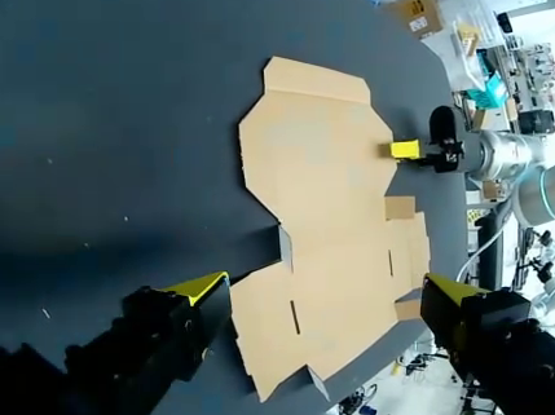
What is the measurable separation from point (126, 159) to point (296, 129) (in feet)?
0.591

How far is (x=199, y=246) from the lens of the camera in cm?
23.0

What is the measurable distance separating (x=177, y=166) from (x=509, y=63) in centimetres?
498.1

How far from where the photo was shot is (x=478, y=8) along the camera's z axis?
102.8 centimetres

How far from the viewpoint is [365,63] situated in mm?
373

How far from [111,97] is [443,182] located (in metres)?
0.624

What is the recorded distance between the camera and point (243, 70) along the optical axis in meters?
0.254

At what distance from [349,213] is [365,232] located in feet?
0.138

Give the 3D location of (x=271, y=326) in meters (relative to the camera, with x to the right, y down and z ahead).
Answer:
(-0.011, 0.124, 0.266)

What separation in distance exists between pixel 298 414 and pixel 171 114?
1.212 ft

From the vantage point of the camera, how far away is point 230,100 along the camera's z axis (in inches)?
9.70

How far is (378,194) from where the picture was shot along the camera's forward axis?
14.78 inches

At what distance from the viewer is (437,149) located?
1.171 feet

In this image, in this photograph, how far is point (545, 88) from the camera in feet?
8.094

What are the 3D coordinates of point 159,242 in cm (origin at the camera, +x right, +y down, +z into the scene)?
(-9.8, 3.0, 21.0)

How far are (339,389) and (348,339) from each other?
8.6 centimetres

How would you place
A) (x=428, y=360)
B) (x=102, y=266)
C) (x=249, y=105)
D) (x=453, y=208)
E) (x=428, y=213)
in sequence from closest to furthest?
(x=102, y=266) → (x=249, y=105) → (x=428, y=213) → (x=453, y=208) → (x=428, y=360)

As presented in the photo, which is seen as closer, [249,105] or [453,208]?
[249,105]

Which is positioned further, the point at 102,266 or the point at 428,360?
the point at 428,360

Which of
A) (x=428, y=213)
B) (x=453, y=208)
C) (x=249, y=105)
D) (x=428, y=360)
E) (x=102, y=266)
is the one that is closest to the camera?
(x=102, y=266)

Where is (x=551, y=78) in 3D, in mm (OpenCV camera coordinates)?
(4350, -2035, 2316)

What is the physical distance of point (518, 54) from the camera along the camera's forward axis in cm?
268.9
